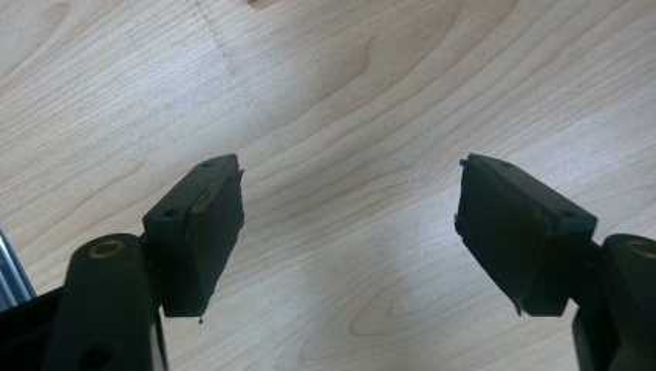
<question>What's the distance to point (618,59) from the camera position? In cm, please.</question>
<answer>Roughly 16.5 cm from the viewpoint.</answer>
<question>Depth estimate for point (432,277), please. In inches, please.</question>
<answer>The camera is 6.8 in from point (432,277).</answer>
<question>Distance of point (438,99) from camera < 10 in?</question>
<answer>yes</answer>
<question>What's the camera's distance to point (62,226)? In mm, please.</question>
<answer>Depth: 182 mm.</answer>
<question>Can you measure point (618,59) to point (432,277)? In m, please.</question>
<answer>They're about 0.142 m apart.</answer>
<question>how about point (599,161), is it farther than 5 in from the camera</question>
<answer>yes</answer>
